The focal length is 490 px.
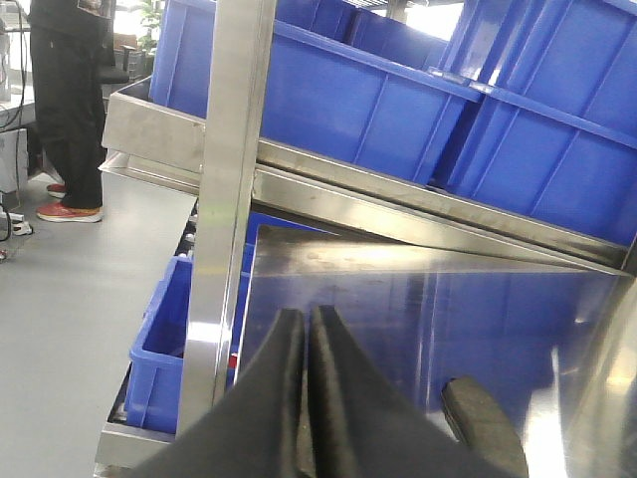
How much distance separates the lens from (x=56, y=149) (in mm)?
2232

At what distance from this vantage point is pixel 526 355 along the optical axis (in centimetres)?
45.6

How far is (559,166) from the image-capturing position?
73.5 cm

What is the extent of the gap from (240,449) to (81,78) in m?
2.34

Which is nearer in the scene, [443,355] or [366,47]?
[443,355]

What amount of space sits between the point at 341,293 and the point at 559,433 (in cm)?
22.0

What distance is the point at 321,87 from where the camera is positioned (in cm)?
70.6

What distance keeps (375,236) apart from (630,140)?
39.9 cm

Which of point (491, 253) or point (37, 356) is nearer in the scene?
point (491, 253)

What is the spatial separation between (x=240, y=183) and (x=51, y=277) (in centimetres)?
150.9

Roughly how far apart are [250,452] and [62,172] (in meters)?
2.50

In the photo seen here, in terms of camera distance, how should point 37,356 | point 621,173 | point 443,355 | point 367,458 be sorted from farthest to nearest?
point 37,356
point 621,173
point 443,355
point 367,458

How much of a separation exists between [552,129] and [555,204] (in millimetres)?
119

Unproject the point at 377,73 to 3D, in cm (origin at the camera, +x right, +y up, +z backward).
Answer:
(10.4, 20.5, -70.0)

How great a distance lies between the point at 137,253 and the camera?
6.889ft

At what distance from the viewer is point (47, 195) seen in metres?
2.53

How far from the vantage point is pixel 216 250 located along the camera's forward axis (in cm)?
63.1

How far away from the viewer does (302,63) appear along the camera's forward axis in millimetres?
690

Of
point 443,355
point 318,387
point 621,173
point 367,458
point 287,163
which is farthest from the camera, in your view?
point 621,173

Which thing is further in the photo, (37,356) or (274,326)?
(37,356)

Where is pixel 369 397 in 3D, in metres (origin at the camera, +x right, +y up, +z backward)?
(0.010, -0.028, -0.078)

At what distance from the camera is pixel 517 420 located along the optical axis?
1.220 feet

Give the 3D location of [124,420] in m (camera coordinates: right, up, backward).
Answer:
(-0.314, -0.355, -0.871)
